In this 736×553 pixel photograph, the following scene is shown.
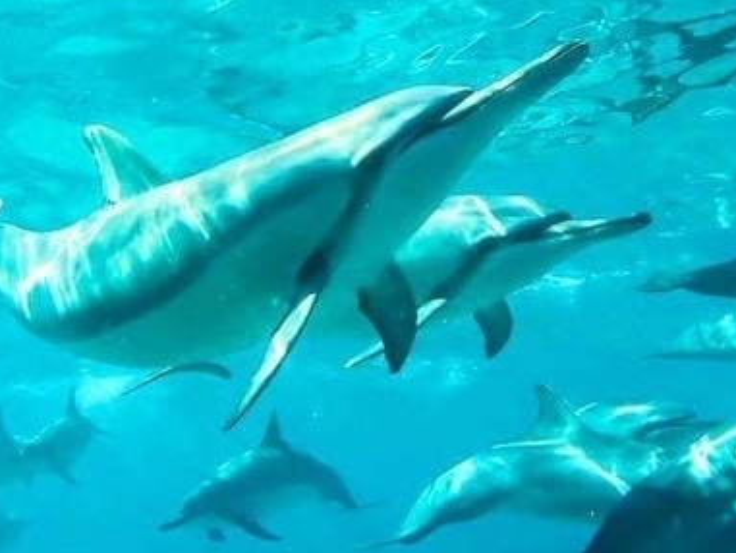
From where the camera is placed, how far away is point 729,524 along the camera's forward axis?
419 centimetres

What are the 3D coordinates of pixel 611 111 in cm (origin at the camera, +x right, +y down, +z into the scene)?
(443, -304, 1721)

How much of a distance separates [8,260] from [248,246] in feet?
9.35

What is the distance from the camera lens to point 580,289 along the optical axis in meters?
30.9

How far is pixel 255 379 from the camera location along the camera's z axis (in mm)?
3849

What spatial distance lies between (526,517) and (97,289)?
5.93 m

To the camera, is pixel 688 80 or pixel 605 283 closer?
pixel 688 80

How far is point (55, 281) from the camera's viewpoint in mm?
5718

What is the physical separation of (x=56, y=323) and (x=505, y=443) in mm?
5759

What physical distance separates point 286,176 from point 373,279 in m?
0.96

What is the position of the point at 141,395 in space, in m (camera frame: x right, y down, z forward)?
(-11.73, 6.12, 48.12)

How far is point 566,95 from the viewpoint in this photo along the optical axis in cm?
1632

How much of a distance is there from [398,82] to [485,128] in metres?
12.0

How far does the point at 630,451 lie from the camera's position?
9038mm

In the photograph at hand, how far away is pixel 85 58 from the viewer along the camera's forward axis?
14.5m

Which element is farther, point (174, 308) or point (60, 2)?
point (60, 2)

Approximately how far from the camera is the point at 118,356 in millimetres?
5970

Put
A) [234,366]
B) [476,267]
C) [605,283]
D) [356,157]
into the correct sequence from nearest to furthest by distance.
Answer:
[356,157]
[476,267]
[605,283]
[234,366]

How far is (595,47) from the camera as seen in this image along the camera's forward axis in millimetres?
14860

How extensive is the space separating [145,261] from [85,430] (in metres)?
12.1

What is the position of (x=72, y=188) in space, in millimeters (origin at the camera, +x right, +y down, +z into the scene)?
(-6365, -1898, 19741)

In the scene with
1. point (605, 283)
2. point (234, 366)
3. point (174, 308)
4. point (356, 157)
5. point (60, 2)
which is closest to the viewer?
point (356, 157)

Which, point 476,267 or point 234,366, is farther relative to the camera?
point 234,366
